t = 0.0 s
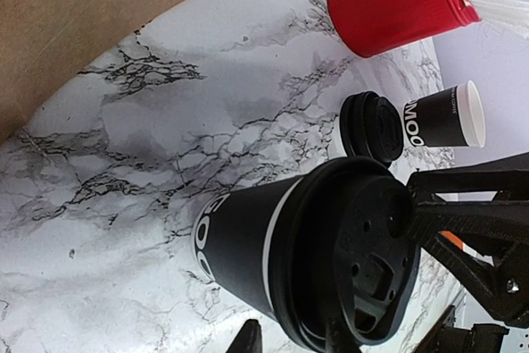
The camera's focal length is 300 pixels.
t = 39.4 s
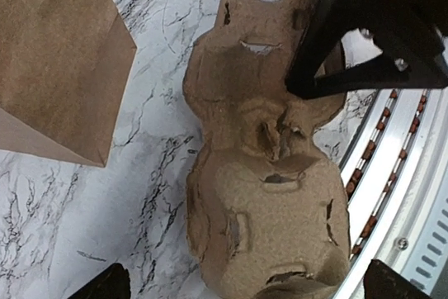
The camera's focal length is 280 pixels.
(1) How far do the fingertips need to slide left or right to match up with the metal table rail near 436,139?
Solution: right by 173 mm
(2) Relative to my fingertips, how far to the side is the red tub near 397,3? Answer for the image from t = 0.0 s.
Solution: right by 107 mm
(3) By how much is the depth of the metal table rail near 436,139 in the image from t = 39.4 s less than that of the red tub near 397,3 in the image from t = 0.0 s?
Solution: 50 mm
